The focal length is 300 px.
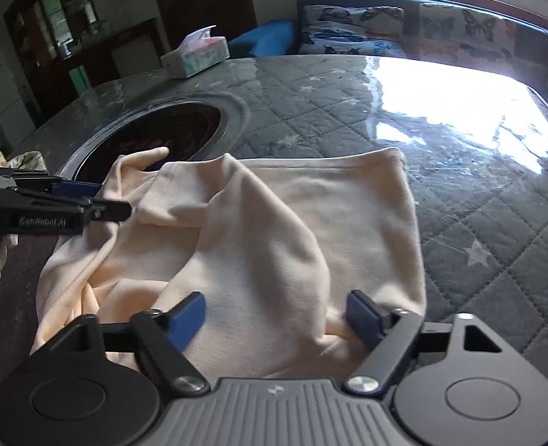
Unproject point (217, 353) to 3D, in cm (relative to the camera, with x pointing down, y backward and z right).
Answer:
(6.4, -13.5, -2.8)

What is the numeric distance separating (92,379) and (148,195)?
0.641 ft

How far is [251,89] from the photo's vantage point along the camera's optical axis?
1.395 feet

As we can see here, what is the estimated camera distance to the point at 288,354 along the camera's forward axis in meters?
0.127

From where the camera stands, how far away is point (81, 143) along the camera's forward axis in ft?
1.434

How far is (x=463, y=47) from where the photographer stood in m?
1.193

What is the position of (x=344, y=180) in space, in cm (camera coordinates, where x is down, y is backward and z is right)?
(-3.4, -23.1, 5.6)

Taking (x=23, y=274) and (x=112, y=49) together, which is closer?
(x=23, y=274)

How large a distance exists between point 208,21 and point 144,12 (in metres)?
0.609

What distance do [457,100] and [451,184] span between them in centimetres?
20.1

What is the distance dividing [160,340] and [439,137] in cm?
31.2

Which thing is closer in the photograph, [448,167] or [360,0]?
[448,167]

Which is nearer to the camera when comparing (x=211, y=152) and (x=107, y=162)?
(x=211, y=152)

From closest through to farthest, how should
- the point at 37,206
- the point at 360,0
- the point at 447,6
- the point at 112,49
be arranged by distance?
the point at 37,206, the point at 447,6, the point at 360,0, the point at 112,49

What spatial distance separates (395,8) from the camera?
1277 millimetres

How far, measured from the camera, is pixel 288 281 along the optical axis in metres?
0.145

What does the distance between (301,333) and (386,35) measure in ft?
5.884

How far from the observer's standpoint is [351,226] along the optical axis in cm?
19.8

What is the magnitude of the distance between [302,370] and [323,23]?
1.852 m

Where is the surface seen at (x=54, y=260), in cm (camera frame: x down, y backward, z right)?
(2.9, -18.3, -17.1)

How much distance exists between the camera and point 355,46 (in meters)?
1.352

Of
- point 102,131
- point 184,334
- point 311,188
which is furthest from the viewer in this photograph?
point 102,131

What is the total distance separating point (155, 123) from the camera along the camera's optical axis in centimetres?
41.6
